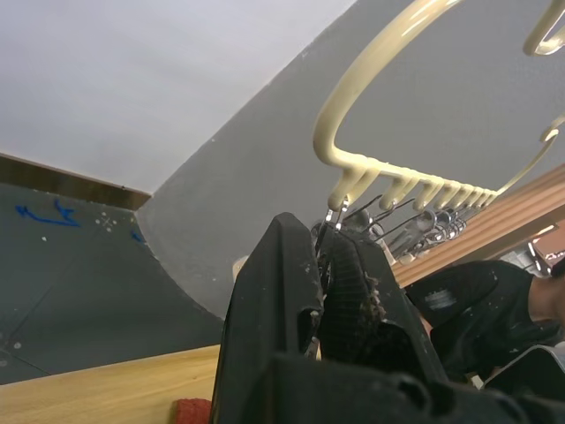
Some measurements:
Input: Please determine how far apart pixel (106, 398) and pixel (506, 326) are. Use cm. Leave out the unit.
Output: 95.1
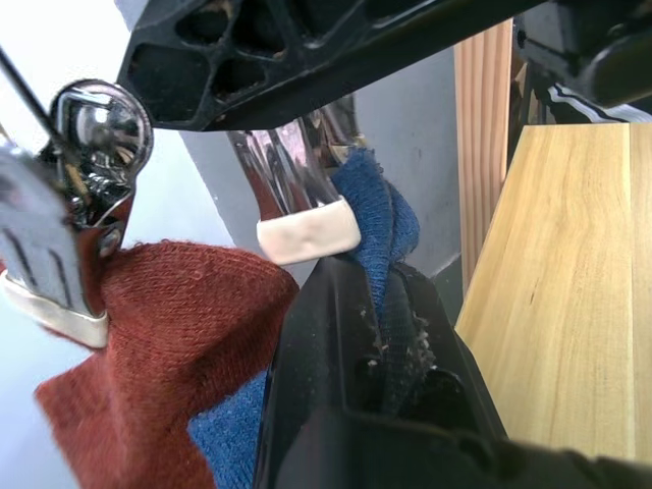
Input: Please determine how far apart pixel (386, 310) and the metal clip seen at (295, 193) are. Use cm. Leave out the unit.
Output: 3.0
